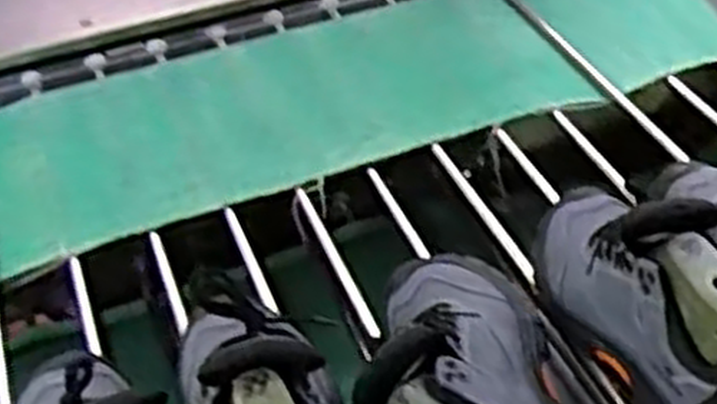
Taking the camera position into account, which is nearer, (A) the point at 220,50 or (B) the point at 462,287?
(B) the point at 462,287

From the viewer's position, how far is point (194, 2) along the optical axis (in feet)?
4.525

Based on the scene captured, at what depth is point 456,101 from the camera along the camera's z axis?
3.930 ft

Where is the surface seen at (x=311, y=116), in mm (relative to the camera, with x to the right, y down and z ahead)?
(-51, -96, 1210)

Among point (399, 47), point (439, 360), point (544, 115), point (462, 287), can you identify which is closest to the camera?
point (439, 360)

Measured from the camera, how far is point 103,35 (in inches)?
53.20

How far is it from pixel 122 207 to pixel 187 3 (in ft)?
1.262

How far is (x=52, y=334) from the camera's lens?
1547mm

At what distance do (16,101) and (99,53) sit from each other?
117 millimetres

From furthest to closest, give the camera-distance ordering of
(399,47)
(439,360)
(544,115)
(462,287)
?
(399,47), (544,115), (462,287), (439,360)

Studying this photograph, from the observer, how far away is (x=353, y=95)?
1.240 m

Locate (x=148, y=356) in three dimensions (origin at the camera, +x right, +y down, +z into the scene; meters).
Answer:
(-0.288, 0.212, 1.546)

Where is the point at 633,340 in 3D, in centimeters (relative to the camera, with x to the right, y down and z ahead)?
(20.4, 10.3, 78.5)

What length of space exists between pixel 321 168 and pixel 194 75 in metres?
0.286

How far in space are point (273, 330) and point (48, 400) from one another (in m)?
0.171

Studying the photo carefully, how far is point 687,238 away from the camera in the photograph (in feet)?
2.487

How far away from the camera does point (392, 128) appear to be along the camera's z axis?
1.172m

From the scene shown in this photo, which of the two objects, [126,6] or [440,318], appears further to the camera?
[126,6]

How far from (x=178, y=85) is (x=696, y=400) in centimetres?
78.8

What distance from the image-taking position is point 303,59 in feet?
4.409

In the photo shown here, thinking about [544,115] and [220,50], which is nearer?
[544,115]

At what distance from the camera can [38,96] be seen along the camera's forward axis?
4.182ft

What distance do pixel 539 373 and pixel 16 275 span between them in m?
0.505
